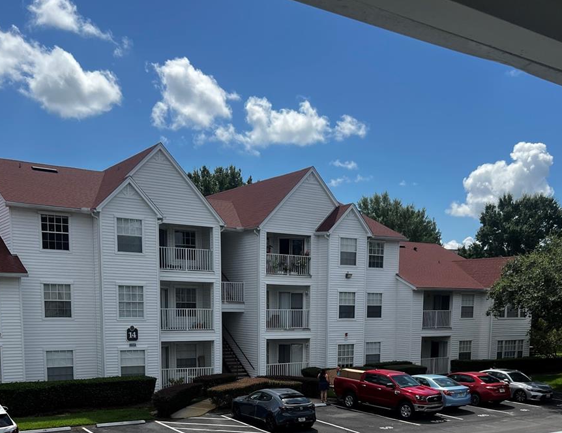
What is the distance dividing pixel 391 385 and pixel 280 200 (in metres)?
10.6

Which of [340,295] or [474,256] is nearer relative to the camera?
[340,295]

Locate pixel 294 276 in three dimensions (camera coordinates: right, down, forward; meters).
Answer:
(0.70, 3.09, 26.18)

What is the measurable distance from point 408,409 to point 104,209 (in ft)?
47.7

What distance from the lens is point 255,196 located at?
2862 centimetres

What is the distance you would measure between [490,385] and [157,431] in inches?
552

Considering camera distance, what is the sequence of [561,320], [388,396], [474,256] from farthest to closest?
1. [474,256]
2. [561,320]
3. [388,396]

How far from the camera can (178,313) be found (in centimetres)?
2432

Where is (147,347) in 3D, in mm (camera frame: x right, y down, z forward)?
(-5785, 5692, 22321)

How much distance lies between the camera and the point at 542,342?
1299 inches

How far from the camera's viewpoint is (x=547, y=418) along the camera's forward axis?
19.6 m

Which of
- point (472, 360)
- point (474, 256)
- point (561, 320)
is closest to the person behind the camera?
point (561, 320)

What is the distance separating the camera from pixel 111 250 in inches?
858

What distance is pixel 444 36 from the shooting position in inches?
78.9

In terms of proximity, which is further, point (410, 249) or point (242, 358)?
point (410, 249)

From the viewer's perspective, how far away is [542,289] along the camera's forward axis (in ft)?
80.2

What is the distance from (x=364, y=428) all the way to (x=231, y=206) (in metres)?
14.8

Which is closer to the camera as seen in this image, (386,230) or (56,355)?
(56,355)

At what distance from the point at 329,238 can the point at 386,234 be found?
426 cm

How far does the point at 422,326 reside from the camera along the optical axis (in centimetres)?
2945

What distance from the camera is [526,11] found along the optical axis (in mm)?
1921

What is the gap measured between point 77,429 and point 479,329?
24134 mm

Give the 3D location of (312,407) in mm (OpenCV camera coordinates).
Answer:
(1073, 6445, 17187)
